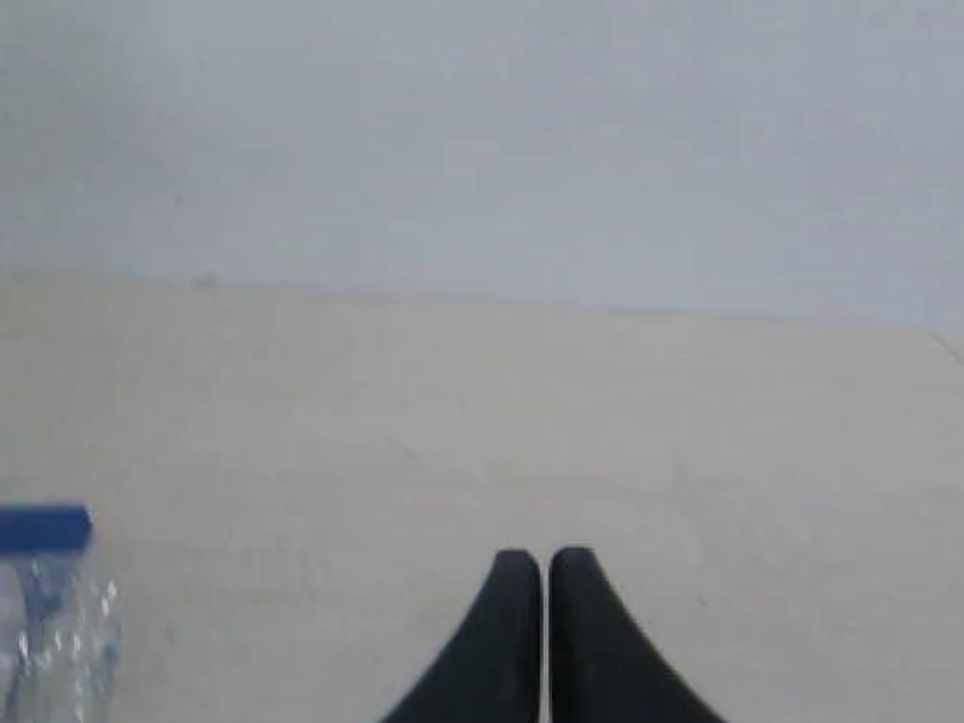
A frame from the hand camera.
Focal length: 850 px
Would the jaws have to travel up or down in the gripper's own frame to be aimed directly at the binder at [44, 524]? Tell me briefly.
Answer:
Shift down.
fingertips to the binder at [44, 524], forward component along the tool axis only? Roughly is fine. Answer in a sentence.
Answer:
Ignoring sideways offset, the binder at [44, 524] is ahead of the fingertips along the tool axis by 10in.
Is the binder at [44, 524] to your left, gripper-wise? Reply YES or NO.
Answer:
YES
